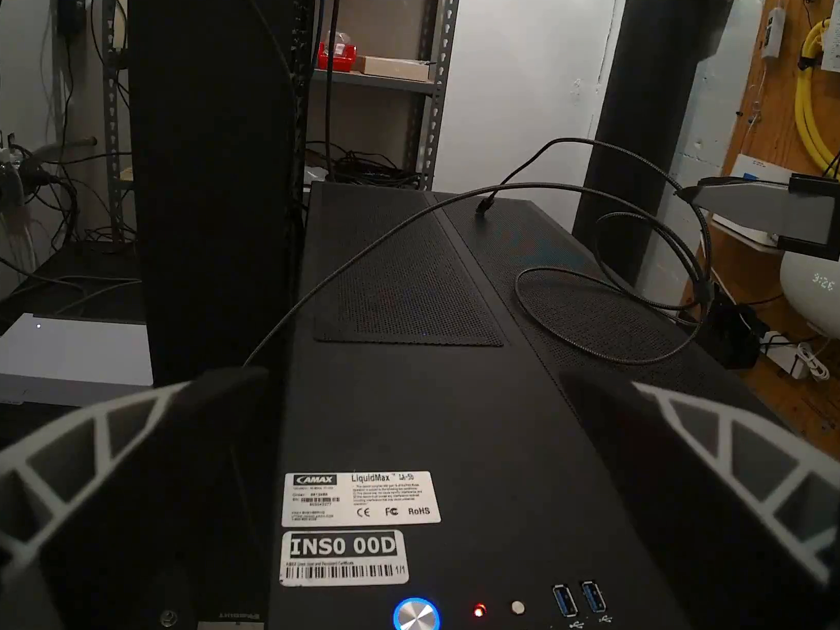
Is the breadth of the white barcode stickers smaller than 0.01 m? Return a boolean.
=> False
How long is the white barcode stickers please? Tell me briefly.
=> 0.070 m or so.
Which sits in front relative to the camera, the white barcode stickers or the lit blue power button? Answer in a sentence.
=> It's the lit blue power button.
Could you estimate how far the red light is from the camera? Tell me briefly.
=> 0.178 m from the camera.
